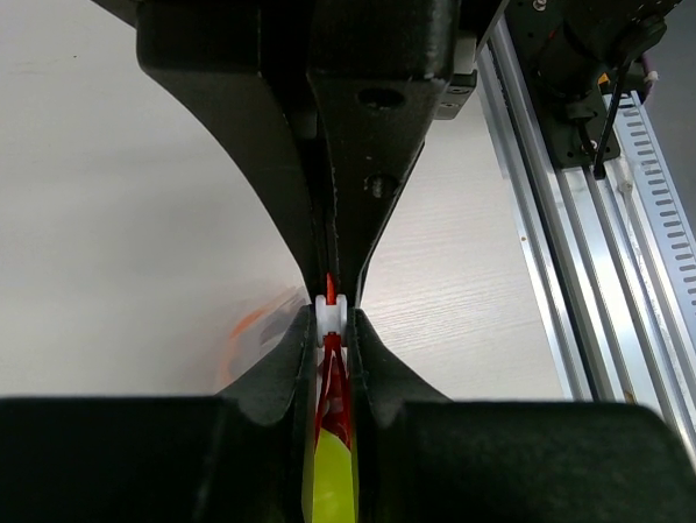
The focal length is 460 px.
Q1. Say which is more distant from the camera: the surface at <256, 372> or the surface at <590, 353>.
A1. surface at <590, 353>

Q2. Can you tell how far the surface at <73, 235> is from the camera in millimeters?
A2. 395

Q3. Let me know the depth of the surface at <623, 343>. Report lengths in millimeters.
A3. 411

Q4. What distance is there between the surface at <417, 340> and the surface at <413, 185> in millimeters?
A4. 146

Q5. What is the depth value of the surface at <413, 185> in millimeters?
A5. 433

